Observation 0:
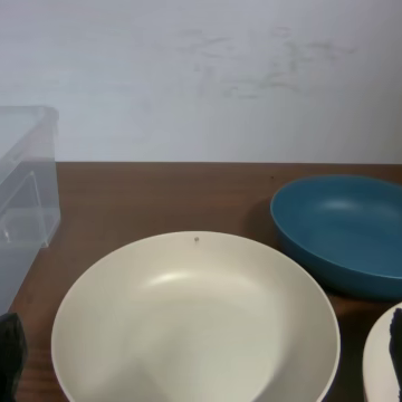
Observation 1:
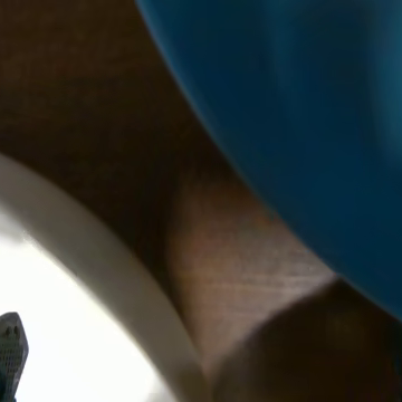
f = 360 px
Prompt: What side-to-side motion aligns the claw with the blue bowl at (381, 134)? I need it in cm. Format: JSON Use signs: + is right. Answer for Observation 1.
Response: {"right_cm": 4.7}

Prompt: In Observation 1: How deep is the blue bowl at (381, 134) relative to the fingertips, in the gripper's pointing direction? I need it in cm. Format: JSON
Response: {"answer_cm": 2.0}

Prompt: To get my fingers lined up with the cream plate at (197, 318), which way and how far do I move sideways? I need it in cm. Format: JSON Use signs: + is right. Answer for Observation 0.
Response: {"right_cm": -0.3}

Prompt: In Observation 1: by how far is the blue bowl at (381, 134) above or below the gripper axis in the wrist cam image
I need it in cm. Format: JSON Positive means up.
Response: {"up_cm": 4.8}

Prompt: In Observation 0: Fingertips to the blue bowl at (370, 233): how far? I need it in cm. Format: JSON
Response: {"answer_cm": 40.5}

